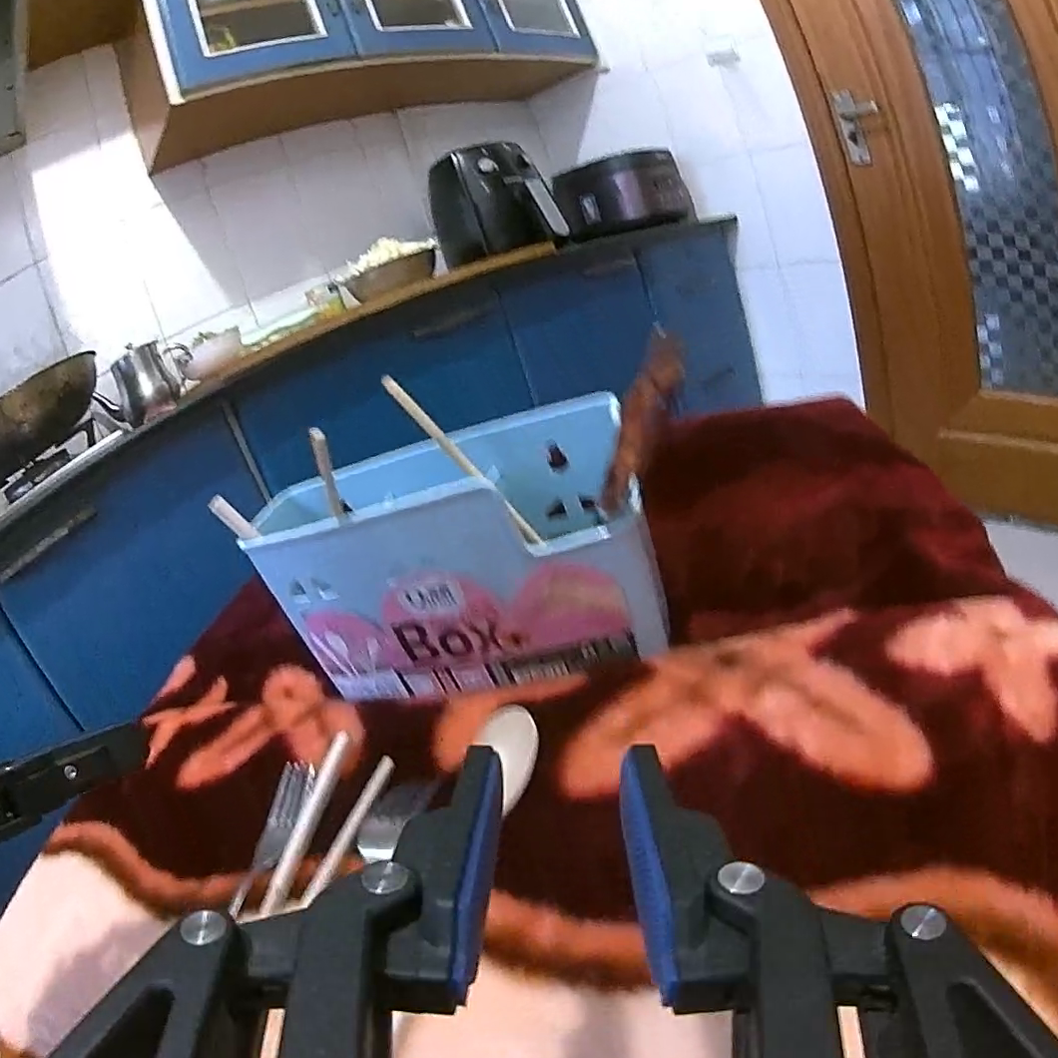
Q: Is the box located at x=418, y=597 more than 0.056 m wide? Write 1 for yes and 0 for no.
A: 1
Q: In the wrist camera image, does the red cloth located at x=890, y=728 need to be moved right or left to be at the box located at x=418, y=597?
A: Left.
